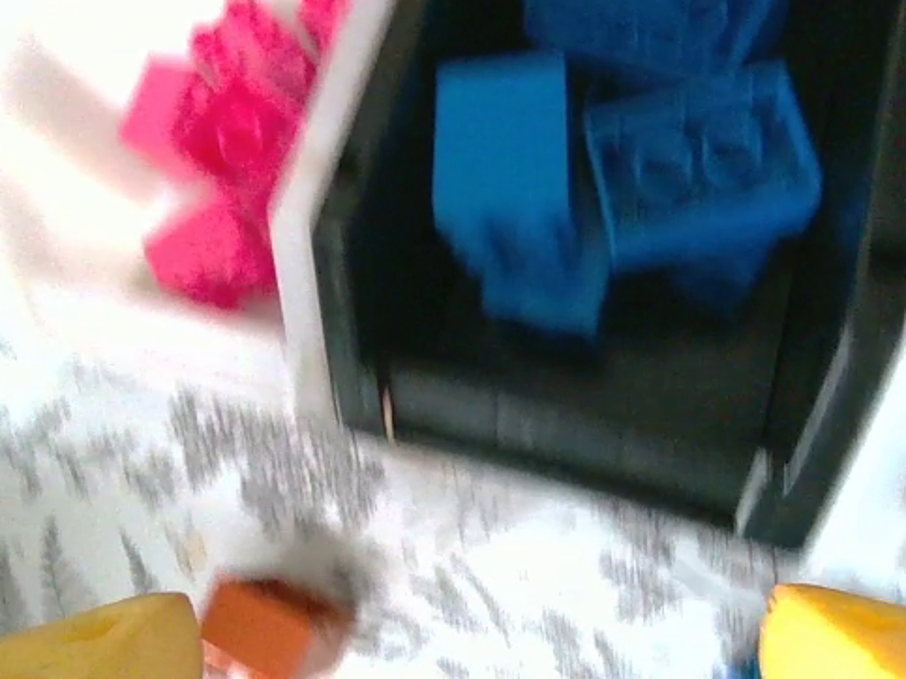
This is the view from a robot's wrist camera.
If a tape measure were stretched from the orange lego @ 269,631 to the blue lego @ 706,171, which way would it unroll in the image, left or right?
right
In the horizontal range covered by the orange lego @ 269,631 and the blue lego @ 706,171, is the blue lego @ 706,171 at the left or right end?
right
